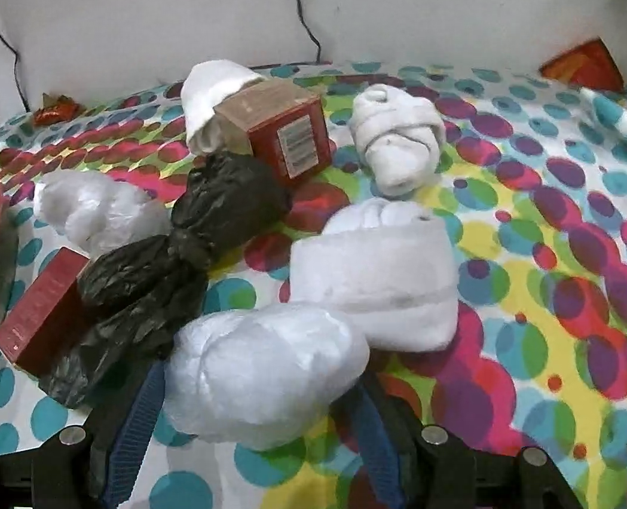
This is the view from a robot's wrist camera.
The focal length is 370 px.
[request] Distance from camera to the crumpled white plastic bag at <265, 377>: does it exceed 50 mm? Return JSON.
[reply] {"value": true}
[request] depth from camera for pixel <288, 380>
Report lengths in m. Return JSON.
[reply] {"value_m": 0.091}
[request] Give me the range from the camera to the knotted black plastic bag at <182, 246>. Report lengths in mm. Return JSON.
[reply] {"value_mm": 144}
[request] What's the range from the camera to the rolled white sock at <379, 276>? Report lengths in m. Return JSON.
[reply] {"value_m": 0.110}
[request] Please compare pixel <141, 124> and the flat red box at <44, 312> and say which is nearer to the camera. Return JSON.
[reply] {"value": "flat red box at <44, 312>"}
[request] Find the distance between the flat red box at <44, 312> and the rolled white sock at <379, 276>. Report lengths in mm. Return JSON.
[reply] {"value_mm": 135}
